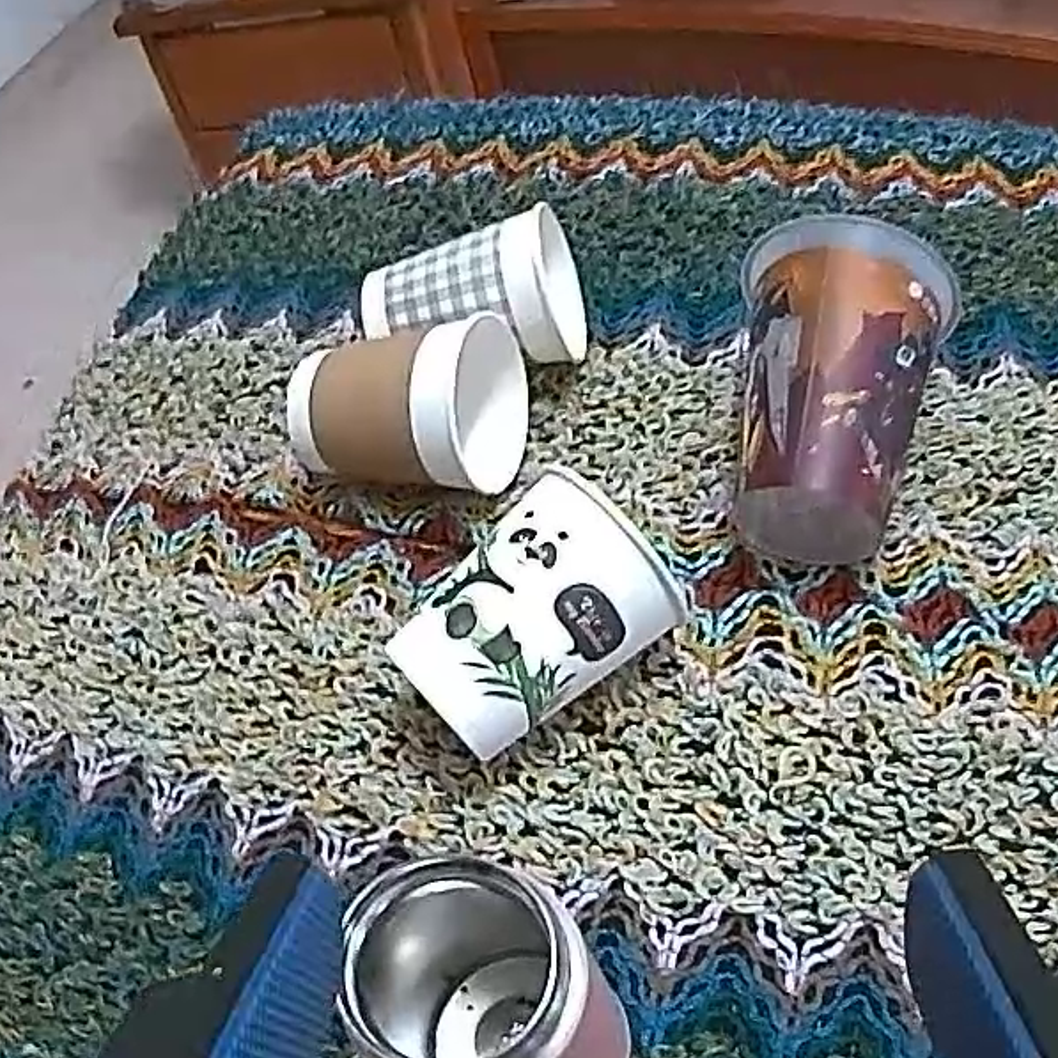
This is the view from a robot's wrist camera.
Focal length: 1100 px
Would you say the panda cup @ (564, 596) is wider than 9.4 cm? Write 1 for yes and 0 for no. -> 0
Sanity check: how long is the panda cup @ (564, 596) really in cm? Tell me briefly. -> Somewhere around 8.3 cm.
